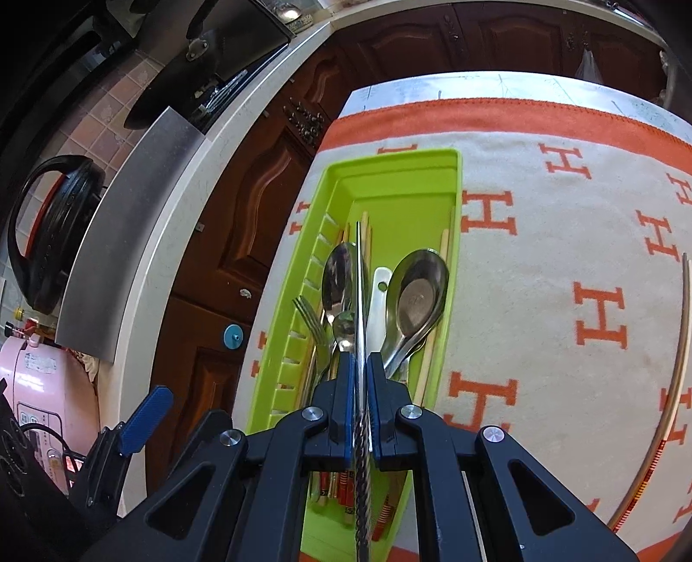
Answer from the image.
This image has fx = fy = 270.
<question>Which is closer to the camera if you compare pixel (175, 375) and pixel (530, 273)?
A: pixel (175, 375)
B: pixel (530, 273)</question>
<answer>B: pixel (530, 273)</answer>
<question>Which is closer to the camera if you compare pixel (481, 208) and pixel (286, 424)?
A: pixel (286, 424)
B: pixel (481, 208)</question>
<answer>A: pixel (286, 424)</answer>
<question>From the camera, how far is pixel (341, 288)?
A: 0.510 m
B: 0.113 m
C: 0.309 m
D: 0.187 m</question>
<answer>D: 0.187 m</answer>
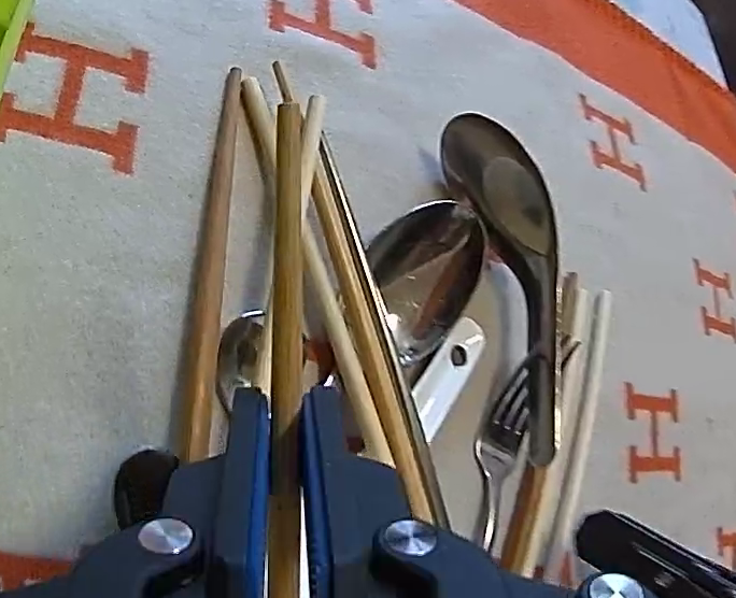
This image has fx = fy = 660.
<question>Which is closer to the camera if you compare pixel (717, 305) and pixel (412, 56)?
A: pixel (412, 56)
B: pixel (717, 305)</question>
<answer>A: pixel (412, 56)</answer>
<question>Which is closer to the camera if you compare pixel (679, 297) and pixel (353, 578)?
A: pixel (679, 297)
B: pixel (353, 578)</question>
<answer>B: pixel (353, 578)</answer>
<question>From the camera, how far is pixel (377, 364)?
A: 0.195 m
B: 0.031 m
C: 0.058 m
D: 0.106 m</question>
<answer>A: 0.195 m</answer>
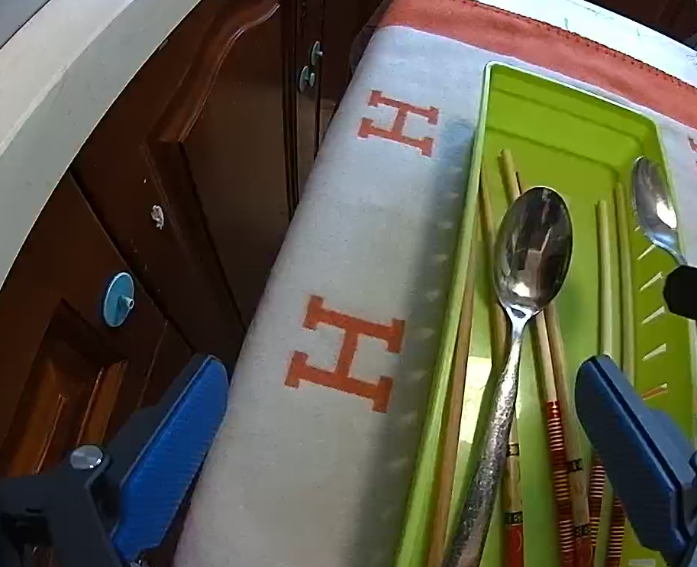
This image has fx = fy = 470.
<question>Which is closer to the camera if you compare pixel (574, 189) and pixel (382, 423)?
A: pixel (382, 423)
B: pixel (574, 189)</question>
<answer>A: pixel (382, 423)</answer>
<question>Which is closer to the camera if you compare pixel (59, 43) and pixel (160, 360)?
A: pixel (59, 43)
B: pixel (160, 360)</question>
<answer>A: pixel (59, 43)</answer>
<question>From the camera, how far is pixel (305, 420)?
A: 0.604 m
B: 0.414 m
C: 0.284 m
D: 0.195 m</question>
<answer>D: 0.195 m</answer>
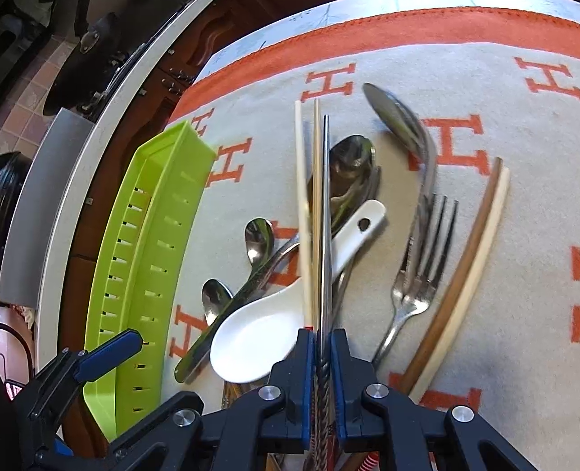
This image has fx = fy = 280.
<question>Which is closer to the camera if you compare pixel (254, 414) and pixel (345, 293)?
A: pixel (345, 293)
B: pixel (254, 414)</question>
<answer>B: pixel (254, 414)</answer>
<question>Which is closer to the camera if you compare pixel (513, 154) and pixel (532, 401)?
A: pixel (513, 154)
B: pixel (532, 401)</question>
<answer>B: pixel (532, 401)</answer>
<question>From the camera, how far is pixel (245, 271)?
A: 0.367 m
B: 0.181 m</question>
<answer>B: 0.181 m</answer>
